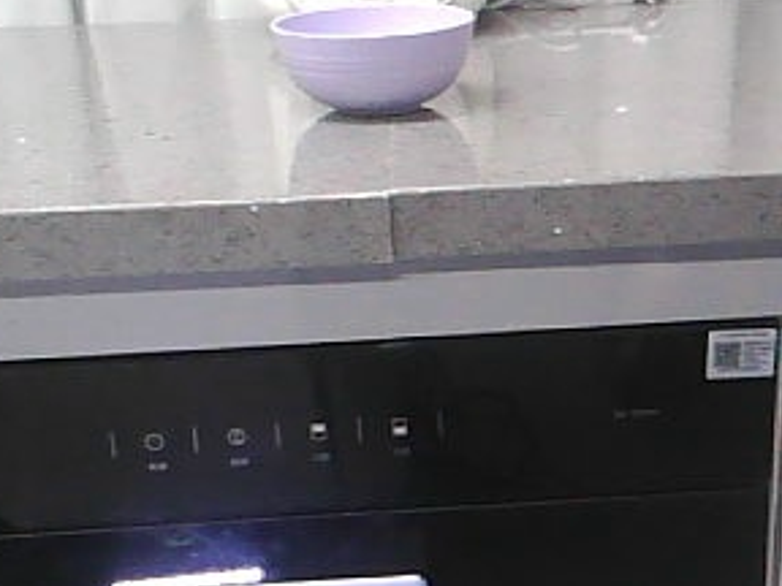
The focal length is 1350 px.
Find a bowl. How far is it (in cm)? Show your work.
Position in the image: (376, 61)
Edge pixels: (283, 61), (462, 61)
Size in pixels = 462 - 283 = 179 px
Real size ~ 11.4 cm
Distance = focal length * real size / size in pixels = 1350 * 11.4 / 179 = 86.0 cm
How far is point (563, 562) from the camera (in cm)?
82.4
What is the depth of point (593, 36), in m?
1.14
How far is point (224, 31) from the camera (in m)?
1.23
